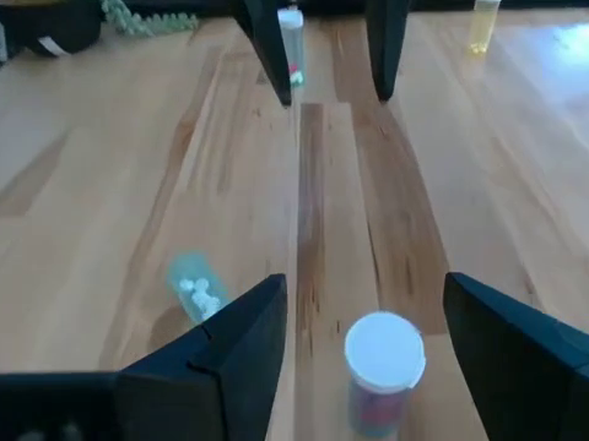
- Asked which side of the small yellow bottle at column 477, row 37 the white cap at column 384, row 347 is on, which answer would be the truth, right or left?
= left
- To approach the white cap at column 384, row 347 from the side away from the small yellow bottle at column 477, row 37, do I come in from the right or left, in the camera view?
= left
